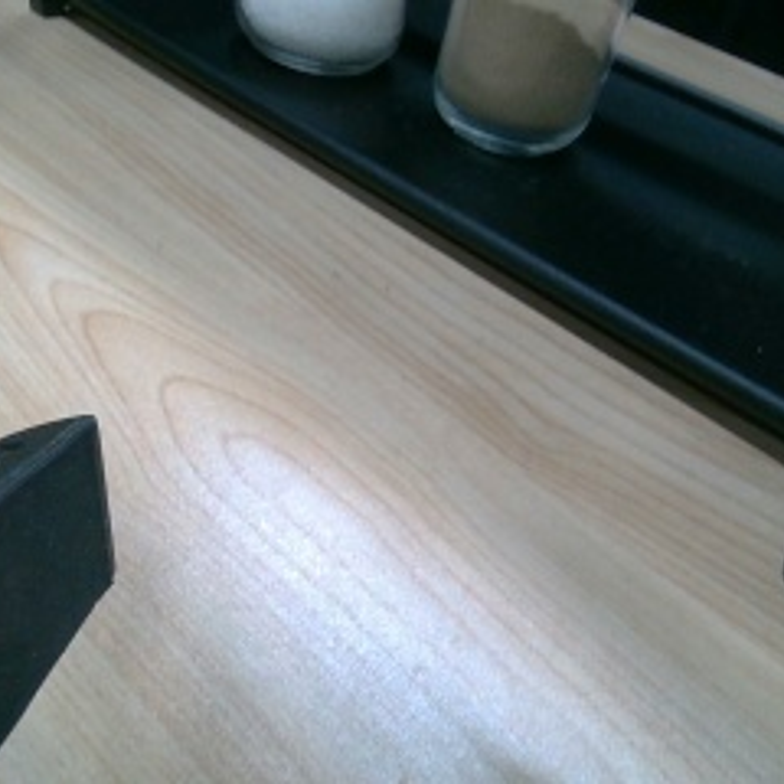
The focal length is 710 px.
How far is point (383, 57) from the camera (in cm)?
28.2
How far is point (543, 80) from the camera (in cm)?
23.2
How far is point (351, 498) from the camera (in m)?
0.15
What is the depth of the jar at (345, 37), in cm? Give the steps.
Actual size ≈ 5.8 cm
Opposite edges: (249, 37), (400, 37)
Size in the image = 400 - 249 = 151 px
Distance = focal length × actual size / size in the image = 710 × 5.8 / 151 = 27.3 cm
